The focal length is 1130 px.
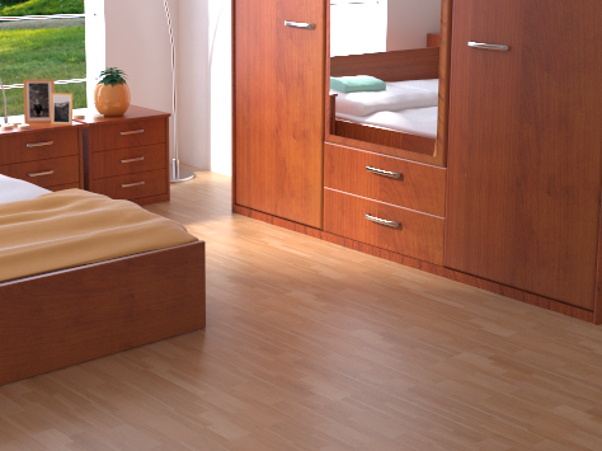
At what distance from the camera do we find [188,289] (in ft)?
12.1

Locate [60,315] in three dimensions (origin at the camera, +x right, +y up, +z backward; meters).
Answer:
(-0.71, -0.26, -3.40)

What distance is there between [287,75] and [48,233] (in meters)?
1.51

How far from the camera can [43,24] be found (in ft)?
24.7

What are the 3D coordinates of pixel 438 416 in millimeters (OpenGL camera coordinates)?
(379, -520, -3112)

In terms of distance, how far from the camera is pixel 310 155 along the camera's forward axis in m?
4.78

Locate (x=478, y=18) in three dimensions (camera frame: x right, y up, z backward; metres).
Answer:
(0.63, 0.74, -3.97)

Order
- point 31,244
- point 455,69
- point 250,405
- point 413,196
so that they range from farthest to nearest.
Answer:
point 413,196 > point 455,69 > point 31,244 > point 250,405

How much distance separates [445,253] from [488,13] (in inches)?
36.9

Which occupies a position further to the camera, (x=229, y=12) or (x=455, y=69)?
(x=229, y=12)

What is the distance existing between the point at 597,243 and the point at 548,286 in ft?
0.89

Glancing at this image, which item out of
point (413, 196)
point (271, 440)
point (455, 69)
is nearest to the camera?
point (271, 440)

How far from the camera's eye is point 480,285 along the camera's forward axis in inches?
164

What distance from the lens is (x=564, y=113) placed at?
3758mm

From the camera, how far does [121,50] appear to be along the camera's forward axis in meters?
5.93

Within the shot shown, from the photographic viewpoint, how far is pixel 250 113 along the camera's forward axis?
5.04m

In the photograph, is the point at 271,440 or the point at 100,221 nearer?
the point at 271,440

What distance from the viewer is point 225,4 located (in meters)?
5.79

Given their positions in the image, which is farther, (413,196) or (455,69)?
(413,196)

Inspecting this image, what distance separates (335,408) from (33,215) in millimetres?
1313

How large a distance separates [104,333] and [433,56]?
1.59 m

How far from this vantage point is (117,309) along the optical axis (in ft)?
11.6

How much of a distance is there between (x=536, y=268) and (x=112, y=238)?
1475 millimetres
